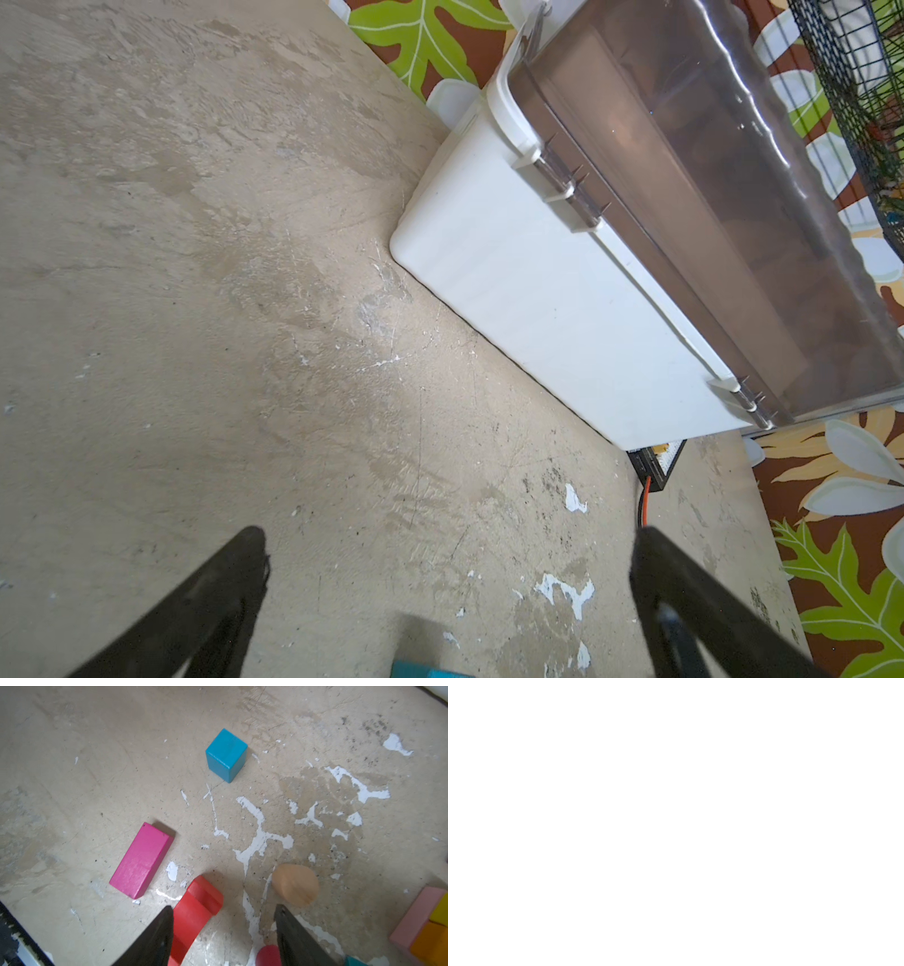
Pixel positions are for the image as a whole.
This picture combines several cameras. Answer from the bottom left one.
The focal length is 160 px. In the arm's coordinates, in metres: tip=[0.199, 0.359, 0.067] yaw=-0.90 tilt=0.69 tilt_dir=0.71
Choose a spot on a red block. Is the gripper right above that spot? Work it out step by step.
Red block: at (197, 909)
Where the gripper would land: (223, 902)
Offset right in the picture ~ -0.020 m
Offset up in the picture ~ -0.004 m
Picture right, in the arm's axes = (cos(yaw), sin(yaw)) = (cos(-0.90), sin(-0.90)) = (0.622, -0.783)
Picture up, in the arm's axes = (-sin(yaw), cos(yaw)) = (0.783, 0.622)
Move = offset right * picture right + offset up * picture up = -0.020 * (0.622, -0.783) + (-0.004) * (0.783, 0.622) = (-0.016, 0.013) m
Target = tip + move = (0.199, 0.359) + (-0.016, 0.013) = (0.183, 0.372) m
Distance to move = sqrt((-0.016)**2 + 0.013**2) = 0.021 m
Lined up (within 0.02 m)? 0.021 >= 0.02, so no
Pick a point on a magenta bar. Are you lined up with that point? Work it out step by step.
Magenta bar: at (141, 859)
Where the gripper would land: (223, 902)
Offset right in the picture ~ -0.076 m
Offset up in the picture ~ 0.032 m
Picture right, in the arm's axes = (cos(yaw), sin(yaw)) = (cos(-0.90), sin(-0.90)) = (0.622, -0.783)
Picture up, in the arm's axes = (-sin(yaw), cos(yaw)) = (0.783, 0.622)
Move = offset right * picture right + offset up * picture up = -0.076 * (0.622, -0.783) + 0.032 * (0.783, 0.622) = (-0.022, 0.079) m
Target = tip + move = (0.199, 0.359) + (-0.022, 0.079) = (0.177, 0.438) m
Distance to move = sqrt((-0.022)**2 + 0.079**2) = 0.082 m
Lined up (within 0.02 m)? 0.082 >= 0.02, so no
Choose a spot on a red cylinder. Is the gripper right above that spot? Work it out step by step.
Red cylinder: at (268, 954)
Where the gripper would land: (223, 902)
Offset right in the picture ~ 0.038 m
Offset up in the picture ~ -0.043 m
Picture right, in the arm's axes = (cos(yaw), sin(yaw)) = (cos(-0.90), sin(-0.90)) = (0.622, -0.783)
Picture up, in the arm's axes = (-sin(yaw), cos(yaw)) = (0.783, 0.622)
Move = offset right * picture right + offset up * picture up = 0.038 * (0.622, -0.783) + (-0.043) * (0.783, 0.622) = (-0.010, -0.056) m
Target = tip + move = (0.199, 0.359) + (-0.010, -0.056) = (0.189, 0.303) m
Distance to move = sqrt((-0.010)**2 + (-0.056)**2) = 0.057 m
Lined up (within 0.02 m)? 0.057 >= 0.02, so no
